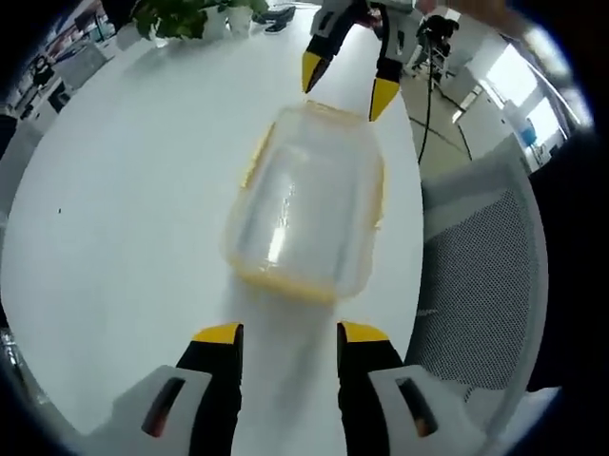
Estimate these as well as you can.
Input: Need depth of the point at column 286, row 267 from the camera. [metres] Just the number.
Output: 0.200
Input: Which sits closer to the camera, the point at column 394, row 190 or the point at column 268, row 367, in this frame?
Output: point at column 268, row 367
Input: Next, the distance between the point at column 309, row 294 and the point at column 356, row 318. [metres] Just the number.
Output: 0.059
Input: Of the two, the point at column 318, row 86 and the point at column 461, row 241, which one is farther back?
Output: point at column 318, row 86
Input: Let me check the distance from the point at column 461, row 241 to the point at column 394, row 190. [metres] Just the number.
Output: 0.123
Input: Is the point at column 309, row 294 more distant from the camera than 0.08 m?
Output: Yes
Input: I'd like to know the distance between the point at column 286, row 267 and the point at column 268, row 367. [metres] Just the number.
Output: 0.106
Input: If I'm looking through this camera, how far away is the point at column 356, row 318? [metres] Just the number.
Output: 0.195
